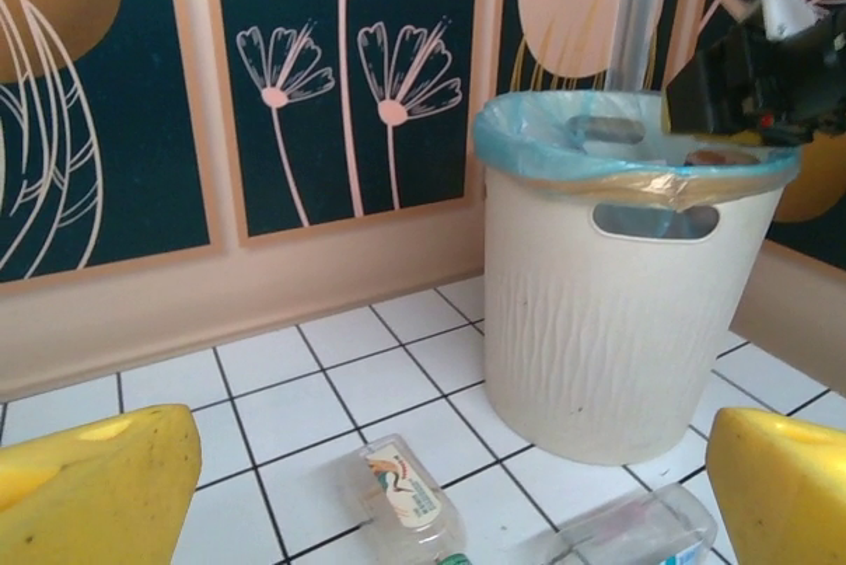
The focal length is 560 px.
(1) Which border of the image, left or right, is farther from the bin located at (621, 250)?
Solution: Left
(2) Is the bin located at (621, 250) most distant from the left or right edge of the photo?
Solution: Left
